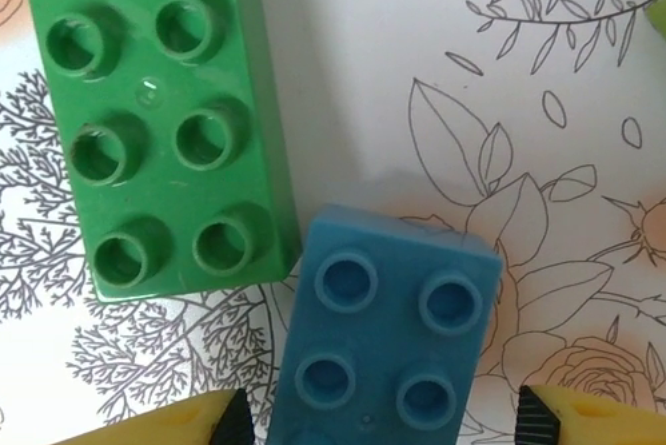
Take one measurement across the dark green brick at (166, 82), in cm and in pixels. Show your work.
Actual span ≈ 3.4 cm
Edges: (51, 101), (271, 66)
Apparent span = sqrt((271 - 51)^2 + (101 - 66)^2) = 223 px
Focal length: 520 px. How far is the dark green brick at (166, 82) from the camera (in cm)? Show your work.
Depth = focal length * actual span / apparent span = 520 * 3.4 / 223 = 7.9 cm
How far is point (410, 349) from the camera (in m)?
0.085
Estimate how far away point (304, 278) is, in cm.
8.5
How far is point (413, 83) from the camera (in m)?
0.097
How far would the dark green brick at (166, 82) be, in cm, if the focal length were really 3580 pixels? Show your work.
Depth = focal length * actual span / apparent span = 3580 * 3.4 / 223 = 54.6 cm
